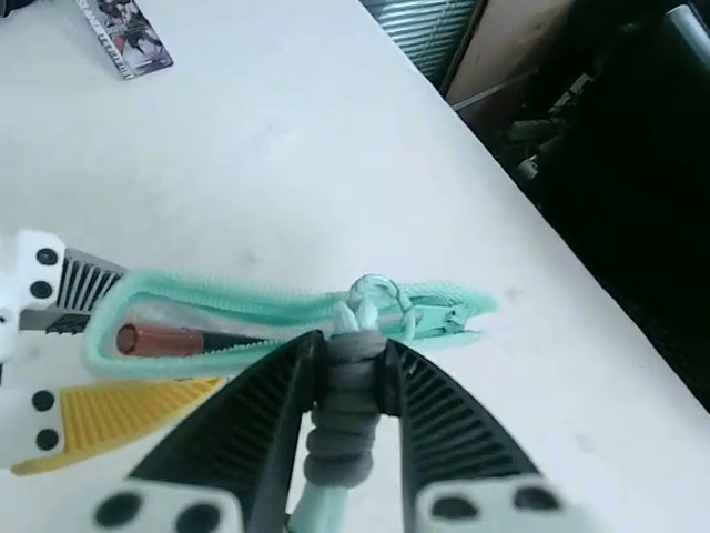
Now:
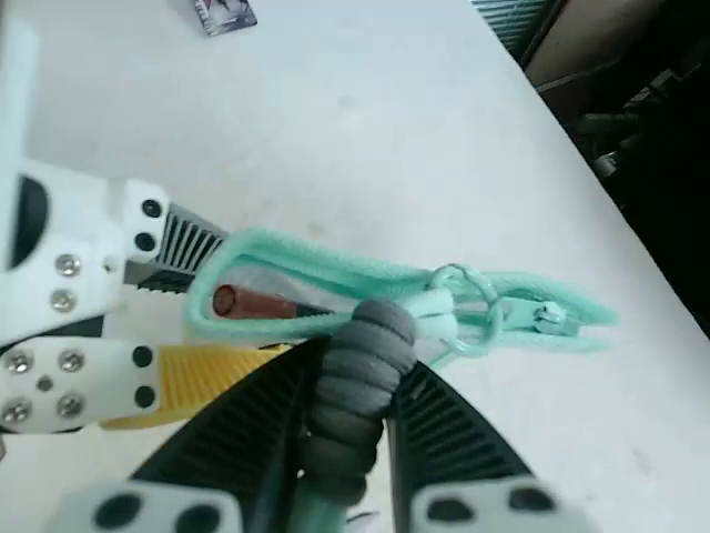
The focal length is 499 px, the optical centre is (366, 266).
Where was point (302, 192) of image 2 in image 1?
[228, 222]
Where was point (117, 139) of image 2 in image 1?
[33, 188]
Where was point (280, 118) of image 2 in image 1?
[200, 152]
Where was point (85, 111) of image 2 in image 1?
out of view
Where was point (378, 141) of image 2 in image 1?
[301, 166]
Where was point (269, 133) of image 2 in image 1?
[190, 168]
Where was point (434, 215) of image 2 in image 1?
[361, 232]
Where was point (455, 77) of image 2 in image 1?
[371, 99]
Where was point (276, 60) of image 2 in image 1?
[193, 97]
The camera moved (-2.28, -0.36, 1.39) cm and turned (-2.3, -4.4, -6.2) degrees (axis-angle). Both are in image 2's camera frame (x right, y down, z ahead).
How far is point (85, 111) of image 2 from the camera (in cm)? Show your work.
Match in image 1: out of view, so can't triangulate
Depth ≈ 34.4 cm
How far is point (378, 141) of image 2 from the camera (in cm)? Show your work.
Match in image 1: (301, 166)
Lens distortion: small
Corrected for the turn = (301, 166) rotated by (2.3, 4.4, 6.2) degrees = (351, 141)
Disparity in x = 351 - 378 = -27 px
Pixels from centre = 351 - 366 = -15 px
Depth = (focal length × move right - pixels from centre × move ahead) / disparity = (499 × (-2.28) - (-15) × 1.39) / (-27) = (-1137.72 - (-20.85)) / (-27) = -1116.87 / (-27) = 41.4 cm
